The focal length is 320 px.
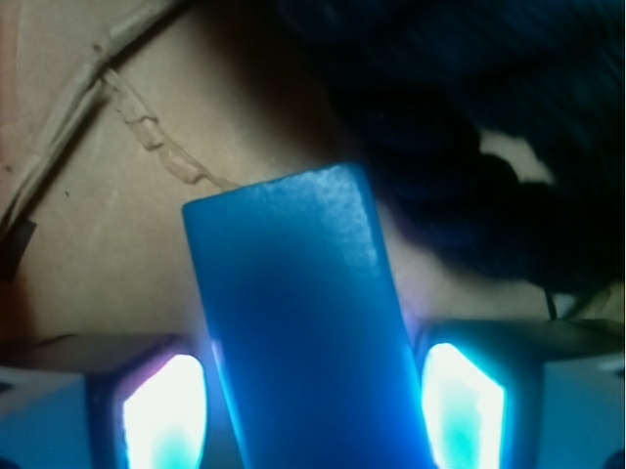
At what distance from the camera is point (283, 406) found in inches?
2.91
